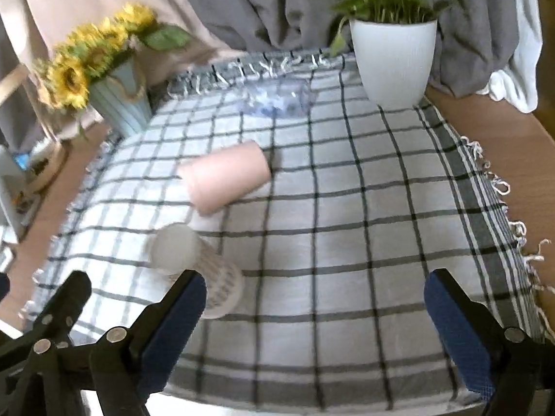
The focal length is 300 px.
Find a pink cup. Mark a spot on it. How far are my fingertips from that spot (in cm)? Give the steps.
Where the fingertips would meet: at (316, 271), depth ≈ 12.9 cm
Pink cup: at (225, 175), depth ≈ 34.6 cm
Forward = object depth - fingertip depth = 34.6 - 12.9 = 21.7 cm
Right of the fingertips ≈ -10.7 cm
Down from the fingertips ≈ -5.3 cm
Straight-line distance = √(forward² + right² + down²) = √(21.7² + (-10.7)² + (-5.3)²) = 24.8 cm
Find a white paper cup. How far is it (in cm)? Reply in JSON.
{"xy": [174, 250], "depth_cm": 23.5}
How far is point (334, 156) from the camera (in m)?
0.410
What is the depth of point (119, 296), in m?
0.301
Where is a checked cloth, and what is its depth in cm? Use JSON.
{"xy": [373, 199], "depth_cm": 35.1}
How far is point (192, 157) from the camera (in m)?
0.464
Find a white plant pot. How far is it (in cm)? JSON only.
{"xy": [395, 55], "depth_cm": 38.9}
